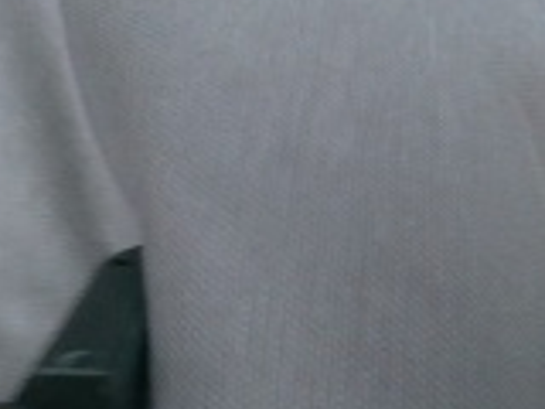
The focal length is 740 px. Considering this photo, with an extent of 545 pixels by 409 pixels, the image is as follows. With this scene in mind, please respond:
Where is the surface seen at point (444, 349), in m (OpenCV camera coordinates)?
(0.018, 0.015, 0.077)

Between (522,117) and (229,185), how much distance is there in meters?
0.04

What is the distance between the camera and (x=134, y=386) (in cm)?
7.5

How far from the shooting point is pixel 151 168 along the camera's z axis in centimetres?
9.1

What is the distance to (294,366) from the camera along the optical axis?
76mm

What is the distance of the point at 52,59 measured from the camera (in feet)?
0.38

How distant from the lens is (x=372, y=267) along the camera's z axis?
0.263 ft

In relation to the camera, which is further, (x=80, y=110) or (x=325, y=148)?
(x=80, y=110)

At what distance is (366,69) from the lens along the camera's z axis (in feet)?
0.30

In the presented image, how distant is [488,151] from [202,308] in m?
0.04

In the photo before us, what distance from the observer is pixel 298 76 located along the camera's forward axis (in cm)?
9.0

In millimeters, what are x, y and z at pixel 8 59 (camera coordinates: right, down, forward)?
(-42, -23, 118)

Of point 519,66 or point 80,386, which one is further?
point 519,66

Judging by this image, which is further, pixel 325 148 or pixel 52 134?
pixel 52 134

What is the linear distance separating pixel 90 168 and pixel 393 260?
0.05 meters

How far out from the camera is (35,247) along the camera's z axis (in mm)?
101

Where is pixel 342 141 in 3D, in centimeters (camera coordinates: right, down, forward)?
(0.8, -0.7, 8.6)

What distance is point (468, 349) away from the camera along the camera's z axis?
0.08m

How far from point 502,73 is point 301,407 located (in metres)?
0.05

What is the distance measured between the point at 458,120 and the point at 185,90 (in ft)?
0.11
